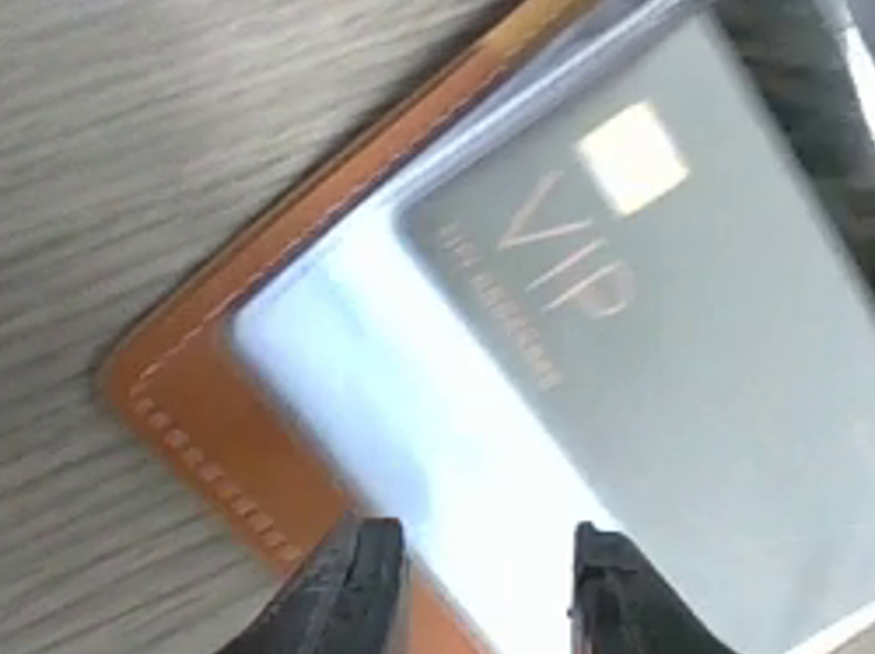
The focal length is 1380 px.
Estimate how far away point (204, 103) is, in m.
0.144
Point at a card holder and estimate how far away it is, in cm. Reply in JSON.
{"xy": [344, 361], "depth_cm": 15.8}
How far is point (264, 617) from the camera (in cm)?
11.2
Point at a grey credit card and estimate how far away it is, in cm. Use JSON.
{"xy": [638, 253], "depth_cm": 16.1}
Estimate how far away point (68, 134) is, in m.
0.138
